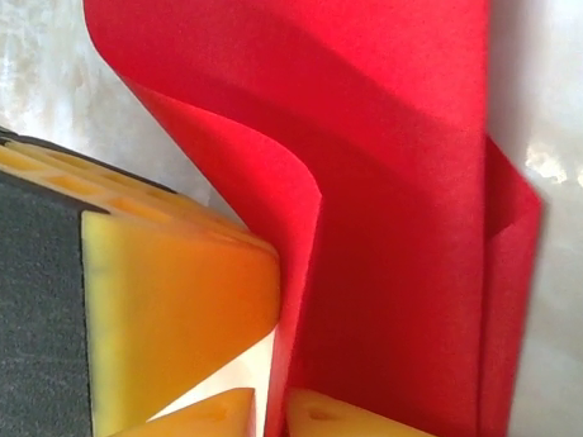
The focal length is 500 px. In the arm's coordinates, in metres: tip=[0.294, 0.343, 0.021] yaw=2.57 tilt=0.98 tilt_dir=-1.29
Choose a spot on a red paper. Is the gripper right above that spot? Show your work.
Red paper: pixel (306, 50)
Where the gripper would land: (271, 411)
Error right in the picture ≈ 0.009 m
Error up in the picture ≈ 0.070 m
Picture right, in the arm's axes = (cos(yaw), sin(yaw)) = (cos(2.57), sin(2.57)) = (-0.841, 0.541)
Picture up, in the arm's axes = (-sin(yaw), cos(yaw)) = (-0.541, -0.841)
Move = error right · picture right + error up · picture up = 0.009 · (-0.841, 0.541) + 0.070 · (-0.541, -0.841) = (-0.045, -0.054) m
Goal = tip + move = (0.294, 0.343) + (-0.045, -0.054) = (0.249, 0.289) m
Length of the move = √((-0.045)² + (-0.054)²) = 0.070 m
Lined up (within 0.02 m)? 0.070 ≥ 0.02, so no
